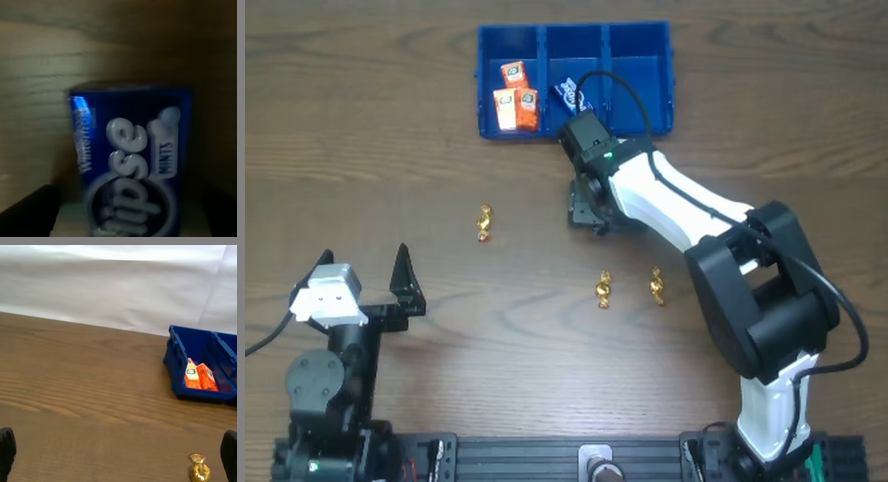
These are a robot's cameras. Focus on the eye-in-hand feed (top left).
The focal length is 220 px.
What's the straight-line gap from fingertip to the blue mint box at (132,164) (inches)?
~1.4 in
